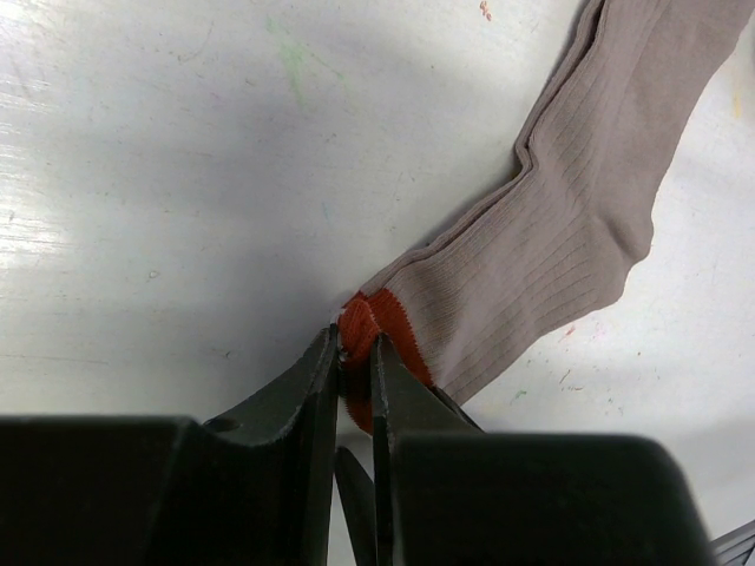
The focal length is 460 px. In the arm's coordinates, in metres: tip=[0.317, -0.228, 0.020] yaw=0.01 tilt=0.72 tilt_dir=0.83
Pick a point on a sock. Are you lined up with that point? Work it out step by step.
Sock: at (540, 254)
Going straight down, the gripper lands at: (357, 340)
Gap right in the image ≈ 0.089 m
Gap up in the image ≈ 0.014 m
Image right, in the arm's axes = (cos(yaw), sin(yaw)) = (cos(0.01), sin(0.01)) = (1.000, 0.010)
Image up, in the arm's axes = (-sin(yaw), cos(yaw)) = (-0.010, 1.000)
Move = gap right · image right + gap up · image up = 0.089 · (1.000, 0.010) + 0.014 · (-0.010, 1.000) = (0.089, 0.015) m
New position = tip + move = (0.317, -0.228) + (0.089, 0.015) = (0.406, -0.213) m
Length of the move = √(0.089² + 0.015²) = 0.090 m
Lined up (within 0.02 m)? 0.090 ≥ 0.02, so no
